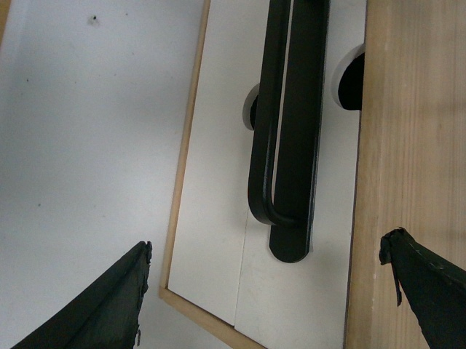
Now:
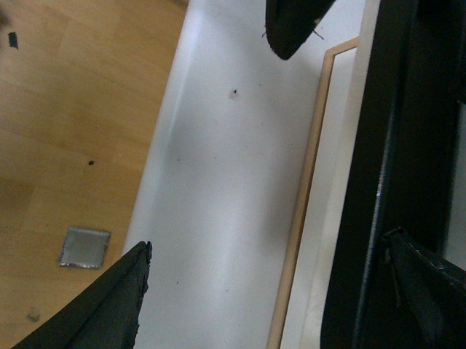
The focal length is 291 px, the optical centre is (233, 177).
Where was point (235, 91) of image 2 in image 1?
[94, 17]
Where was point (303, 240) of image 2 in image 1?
[186, 165]
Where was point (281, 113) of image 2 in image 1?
[155, 44]
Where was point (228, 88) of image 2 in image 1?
[85, 13]
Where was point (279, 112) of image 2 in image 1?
[153, 43]
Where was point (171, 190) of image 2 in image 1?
[22, 110]
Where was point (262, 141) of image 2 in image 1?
[134, 70]
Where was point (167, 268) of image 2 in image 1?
[25, 189]
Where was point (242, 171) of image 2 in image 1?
[112, 97]
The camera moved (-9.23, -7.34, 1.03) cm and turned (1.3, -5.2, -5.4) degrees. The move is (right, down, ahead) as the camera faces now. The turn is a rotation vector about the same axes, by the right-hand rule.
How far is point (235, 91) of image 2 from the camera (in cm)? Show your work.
Match in image 1: (94, 17)
Lens distortion: small
Corrected for the turn = (94, 17) rotated by (-1.3, 5.2, 5.4) degrees = (141, 20)
Disparity in x = 141 − 235 = -94 px
Pixels from centre = 141 − 233 = -92 px
Depth = (focal length × move right − pixels from centre × move ahead) ÷ disparity = (291 × (-9.23) − (-92) × 1.03) ÷ (-94) = (-2685.93 − (-94.76)) ÷ (-94) = -2591.17 ÷ (-94) = 27.6 cm
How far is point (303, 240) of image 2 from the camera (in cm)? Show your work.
Match in image 1: (186, 165)
Lens distortion: small
Corrected for the turn = (186, 165) rotated by (-1.3, 5.2, 5.4) degrees = (214, 169)
Disparity in x = 214 − 303 = -89 px
Pixels from centre = 214 − 233 = -19 px
Depth = (focal length × move right − pixels from centre × move ahead) ÷ disparity = (291 × (-9.23) − (-19) × 1.03) ÷ (-89) = (-2685.93 − (-19.57)) ÷ (-89) = -2666.36 ÷ (-89) = 30.0 cm
